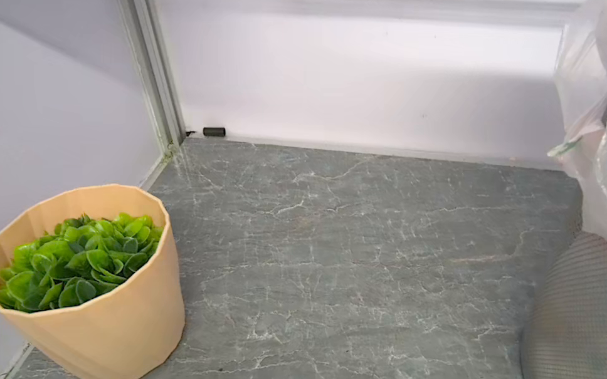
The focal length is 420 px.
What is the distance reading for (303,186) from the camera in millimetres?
584

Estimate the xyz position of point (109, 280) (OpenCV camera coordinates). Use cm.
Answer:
(-14.1, 6.4, 31.7)

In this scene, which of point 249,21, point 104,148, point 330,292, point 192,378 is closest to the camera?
point 192,378

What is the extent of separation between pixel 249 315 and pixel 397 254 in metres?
0.179

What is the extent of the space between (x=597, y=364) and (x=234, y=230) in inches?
15.28

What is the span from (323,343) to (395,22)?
0.402 metres

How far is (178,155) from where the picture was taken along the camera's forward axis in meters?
0.653

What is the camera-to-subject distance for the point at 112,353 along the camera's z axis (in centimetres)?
33.5

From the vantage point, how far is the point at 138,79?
2.148 feet

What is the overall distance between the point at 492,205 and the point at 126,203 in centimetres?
43.0

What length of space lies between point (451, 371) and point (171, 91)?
0.555 metres

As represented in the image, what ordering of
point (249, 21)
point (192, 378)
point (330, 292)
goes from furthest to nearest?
1. point (249, 21)
2. point (330, 292)
3. point (192, 378)

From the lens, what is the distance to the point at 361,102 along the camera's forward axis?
0.646m

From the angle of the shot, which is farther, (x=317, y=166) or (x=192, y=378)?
(x=317, y=166)

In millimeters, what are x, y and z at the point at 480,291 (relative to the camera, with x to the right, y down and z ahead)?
(190, 103, 432)

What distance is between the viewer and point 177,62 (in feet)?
2.211

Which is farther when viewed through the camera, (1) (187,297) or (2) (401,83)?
(2) (401,83)

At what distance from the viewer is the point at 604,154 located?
0.652 ft

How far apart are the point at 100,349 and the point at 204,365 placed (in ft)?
0.313

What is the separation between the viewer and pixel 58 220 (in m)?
0.384

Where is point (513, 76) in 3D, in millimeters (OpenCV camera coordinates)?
(289, -143, 578)

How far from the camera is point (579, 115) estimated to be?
247 millimetres
